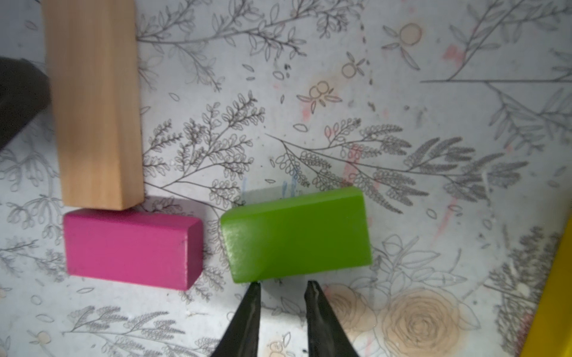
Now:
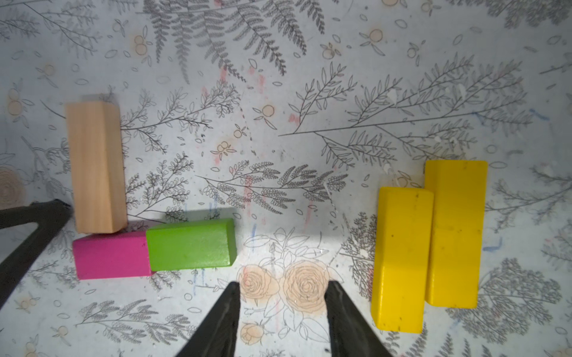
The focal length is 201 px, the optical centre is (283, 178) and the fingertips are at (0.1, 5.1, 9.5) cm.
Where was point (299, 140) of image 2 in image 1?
[456, 94]
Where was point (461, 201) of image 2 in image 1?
out of view
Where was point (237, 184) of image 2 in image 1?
[335, 157]
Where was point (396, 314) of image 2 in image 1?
out of view
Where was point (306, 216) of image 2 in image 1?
[441, 221]
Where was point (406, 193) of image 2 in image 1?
out of view
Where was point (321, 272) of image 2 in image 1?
[447, 309]
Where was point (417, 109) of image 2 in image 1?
out of view
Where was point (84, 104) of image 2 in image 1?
out of view
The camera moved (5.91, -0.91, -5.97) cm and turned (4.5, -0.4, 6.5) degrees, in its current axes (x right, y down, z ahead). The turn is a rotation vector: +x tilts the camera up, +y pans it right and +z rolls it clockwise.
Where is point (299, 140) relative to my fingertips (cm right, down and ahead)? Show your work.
Match in image 1: (456, 94)
Lens distortion: small
Corrected for the turn = (456, 94) rotated by (-4.5, 0.4, -6.5) degrees = (443, 93)
Disparity in x = 443 - 299 = 144 px
Pixels from centre = 443 - 283 = 160 px
Depth = (focal length × move right - pixels from centre × move ahead) / disparity = (201 × 5.91 - 160 × (-5.97)) / 144 = (1187.91 - (-955.2)) / 144 = 2143.11 / 144 = 14.9 cm
Right of the camera ≈ 1.2 cm
Down from the camera ≈ -2.6 cm
From the fingertips = (right, down, depth) - fingertips = (1.2, -2.6, 14.9) - (0.1, 5.1, 9.5) = (1.1, -7.7, 5.4) cm
Between the fingers? no
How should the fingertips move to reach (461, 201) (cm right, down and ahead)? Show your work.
Match in image 1: out of view, so can't triangulate
Depth ≈ 12.7 cm
Right of the camera = (x - centre x) × depth / focal length = (461 - 283) × 12.7 / 201 = 11.2 cm
Down from the camera = (y - centre y) × depth / focal length = (201 - 178) × 12.7 / 201 = 1.5 cm
From the fingertips = (right, down, depth) - fingertips = (11.2, 1.5, 12.7) - (0.1, 5.1, 9.5) = (11.1, -3.6, 3.2) cm
Between the fingers? no
